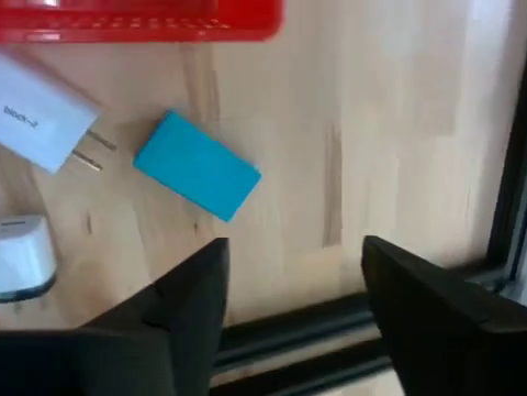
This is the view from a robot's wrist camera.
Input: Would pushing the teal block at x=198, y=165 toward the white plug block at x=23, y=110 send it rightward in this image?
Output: no
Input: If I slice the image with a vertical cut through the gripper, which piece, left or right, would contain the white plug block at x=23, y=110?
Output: left
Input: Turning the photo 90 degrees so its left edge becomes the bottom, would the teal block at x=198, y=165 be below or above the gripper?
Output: below
